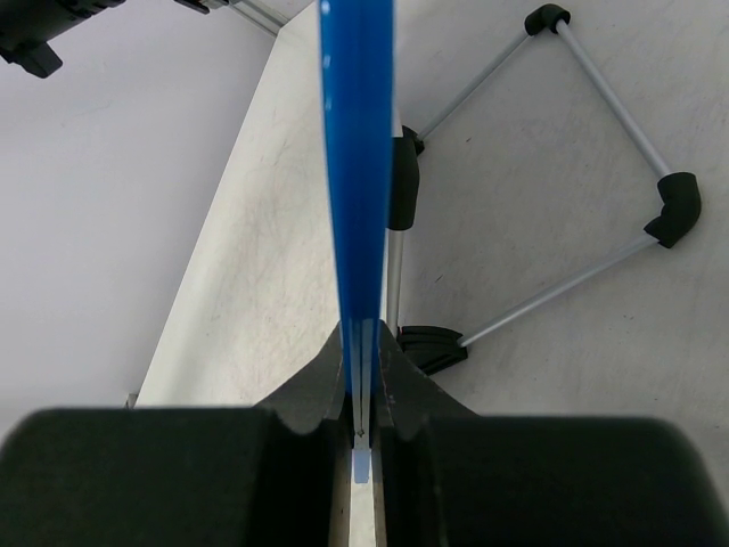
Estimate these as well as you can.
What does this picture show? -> Black gripper jaws hold a long blue object with a paler tip, above a pale surface with a frame of thin grey rods and black joints.
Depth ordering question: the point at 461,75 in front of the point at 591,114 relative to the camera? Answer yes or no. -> no
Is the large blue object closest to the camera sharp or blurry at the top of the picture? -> Blurry
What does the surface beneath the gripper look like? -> Pale, flat and slightly marked
